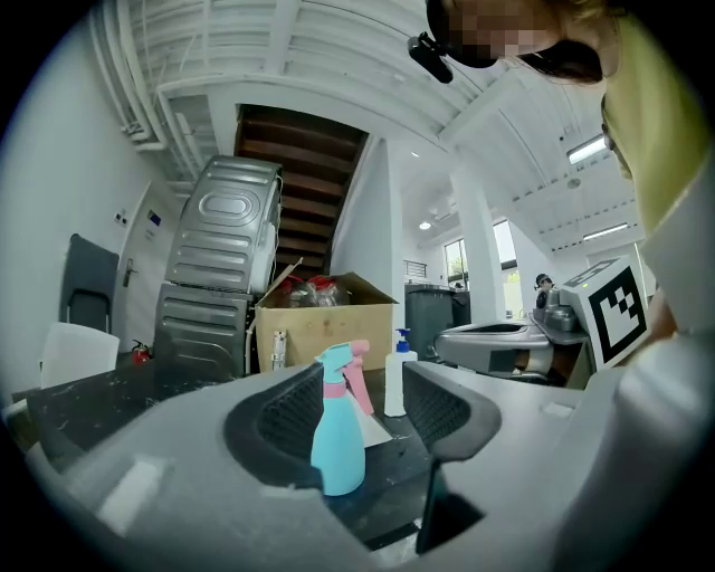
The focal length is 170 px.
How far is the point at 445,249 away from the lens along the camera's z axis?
808.9 cm

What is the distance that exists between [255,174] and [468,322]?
2115mm

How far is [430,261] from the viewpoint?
25.175 ft

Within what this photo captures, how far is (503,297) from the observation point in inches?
46.85

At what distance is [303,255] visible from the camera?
227.3cm

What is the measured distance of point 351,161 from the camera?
1562mm

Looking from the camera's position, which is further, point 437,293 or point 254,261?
point 437,293

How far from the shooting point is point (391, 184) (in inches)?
45.94

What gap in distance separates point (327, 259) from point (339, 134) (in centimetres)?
164.3

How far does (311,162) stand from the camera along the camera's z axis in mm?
1412

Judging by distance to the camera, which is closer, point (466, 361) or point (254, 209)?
point (466, 361)

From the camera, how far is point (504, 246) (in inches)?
213.60

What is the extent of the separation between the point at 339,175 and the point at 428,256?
22.920 feet

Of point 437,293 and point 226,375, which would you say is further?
point 437,293

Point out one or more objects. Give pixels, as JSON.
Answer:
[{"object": "spray bottle", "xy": [337, 430]}]

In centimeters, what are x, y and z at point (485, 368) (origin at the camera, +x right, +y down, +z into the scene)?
(10.3, 6.9, 11.2)

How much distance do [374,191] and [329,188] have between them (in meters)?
0.59

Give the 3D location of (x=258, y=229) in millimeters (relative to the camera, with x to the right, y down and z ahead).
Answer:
(-543, -292, 796)
